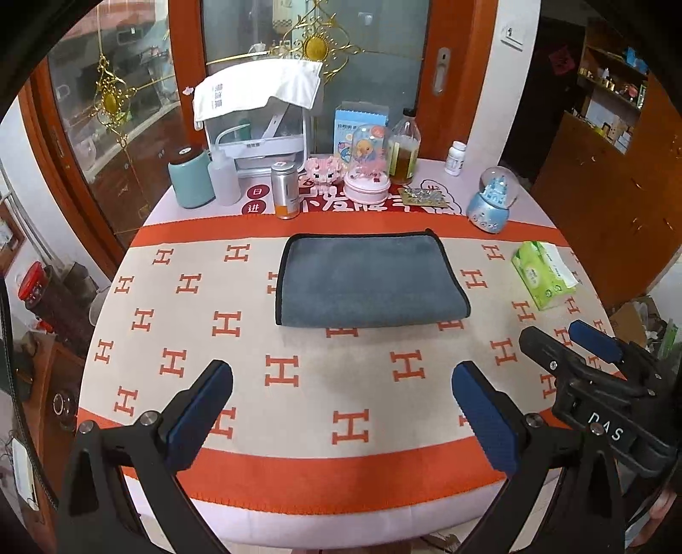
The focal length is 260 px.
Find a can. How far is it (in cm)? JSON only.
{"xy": [282, 174], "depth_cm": 44.2}
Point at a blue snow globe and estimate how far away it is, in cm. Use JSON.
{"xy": [498, 189], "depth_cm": 46.8}
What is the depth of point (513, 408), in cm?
7.0
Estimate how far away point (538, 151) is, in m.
1.951
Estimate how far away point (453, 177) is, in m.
0.678
